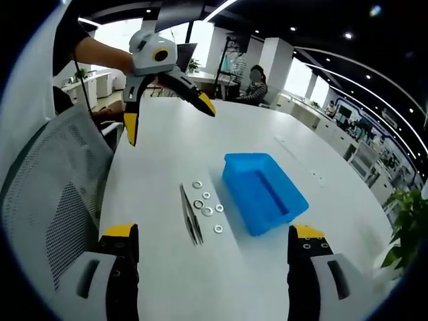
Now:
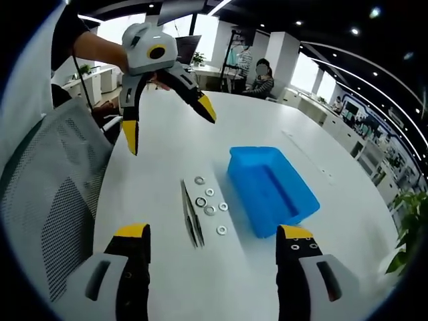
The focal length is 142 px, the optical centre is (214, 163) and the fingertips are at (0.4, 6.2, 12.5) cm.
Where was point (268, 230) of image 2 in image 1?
[260, 228]
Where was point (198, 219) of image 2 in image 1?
[196, 219]
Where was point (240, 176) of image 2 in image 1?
[234, 180]
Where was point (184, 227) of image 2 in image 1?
[184, 227]
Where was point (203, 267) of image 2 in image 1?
[202, 262]
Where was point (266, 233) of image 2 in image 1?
[259, 231]
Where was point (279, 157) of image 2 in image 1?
[271, 163]
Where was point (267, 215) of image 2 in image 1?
[259, 215]
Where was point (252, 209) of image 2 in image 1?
[246, 210]
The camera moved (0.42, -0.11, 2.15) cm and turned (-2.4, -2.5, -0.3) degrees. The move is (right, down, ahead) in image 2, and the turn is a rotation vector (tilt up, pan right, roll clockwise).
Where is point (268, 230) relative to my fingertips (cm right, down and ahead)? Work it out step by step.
Same point in image 1: (260, 228)
Lens distortion: too large to triangulate
Estimated depth ≈ 16.5 cm
Right of the camera ≈ 7.2 cm
Down from the camera ≈ 9.0 cm
From the fingertips = (right, down, depth) - fingertips = (7.2, 9.0, 16.5) - (0.4, 6.2, 12.5) = (6.8, 2.8, 4.0) cm
Between the fingers? no
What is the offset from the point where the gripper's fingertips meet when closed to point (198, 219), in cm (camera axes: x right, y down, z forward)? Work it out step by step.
Same point in image 1: (196, 219)
Lens distortion: small
Corrected for the turn = (196, 219) rotated by (2.4, 2.5, 0.3) degrees = (202, 212)
Disparity in y = 212 - 219 = -7 px, too small to triangulate
Estimated depth ≈ 19.8 cm
Right of the camera ≈ -2.4 cm
Down from the camera ≈ 8.3 cm
From the fingertips = (right, down, depth) - fingertips = (-2.4, 8.3, 19.8) - (0.4, 6.2, 12.5) = (-2.8, 2.1, 7.3) cm
Between the fingers? no
